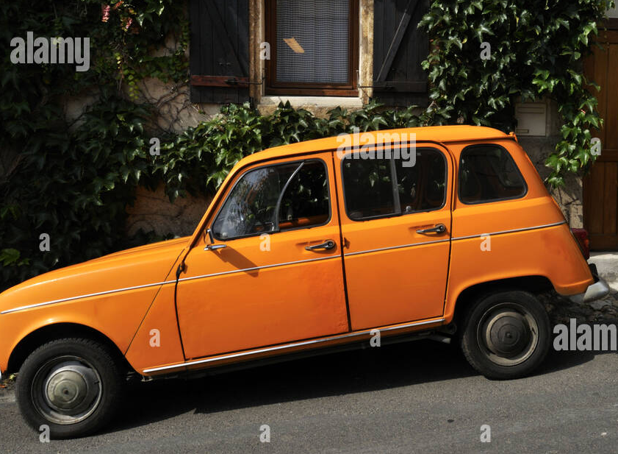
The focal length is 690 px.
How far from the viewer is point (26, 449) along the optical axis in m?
4.50

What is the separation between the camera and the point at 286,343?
4591mm

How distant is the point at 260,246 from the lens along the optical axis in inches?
178

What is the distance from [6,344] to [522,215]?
3480 mm

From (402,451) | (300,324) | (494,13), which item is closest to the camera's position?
(402,451)

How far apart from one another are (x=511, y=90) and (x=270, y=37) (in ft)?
8.49

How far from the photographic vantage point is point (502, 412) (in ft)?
14.0

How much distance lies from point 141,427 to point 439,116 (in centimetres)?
413

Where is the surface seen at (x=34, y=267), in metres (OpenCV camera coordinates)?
(-2.55, 0.37, 6.75)

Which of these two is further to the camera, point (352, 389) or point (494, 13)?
point (494, 13)

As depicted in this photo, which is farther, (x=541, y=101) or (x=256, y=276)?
(x=541, y=101)

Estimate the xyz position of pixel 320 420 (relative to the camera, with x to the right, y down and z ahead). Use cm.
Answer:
(8, 121, 442)

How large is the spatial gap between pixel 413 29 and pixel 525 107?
1.45m

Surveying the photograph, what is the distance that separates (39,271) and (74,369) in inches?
97.8

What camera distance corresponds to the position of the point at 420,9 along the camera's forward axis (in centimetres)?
697

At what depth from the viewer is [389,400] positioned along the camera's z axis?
4652mm

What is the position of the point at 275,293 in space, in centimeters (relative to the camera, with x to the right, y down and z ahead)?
(-21, 42, 453)

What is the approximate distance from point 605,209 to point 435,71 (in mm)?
2507

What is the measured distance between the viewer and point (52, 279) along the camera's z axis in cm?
457

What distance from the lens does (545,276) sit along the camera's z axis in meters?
4.71

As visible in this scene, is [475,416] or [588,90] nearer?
[475,416]

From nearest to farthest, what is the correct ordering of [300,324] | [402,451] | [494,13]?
1. [402,451]
2. [300,324]
3. [494,13]

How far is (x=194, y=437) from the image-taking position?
14.3 ft
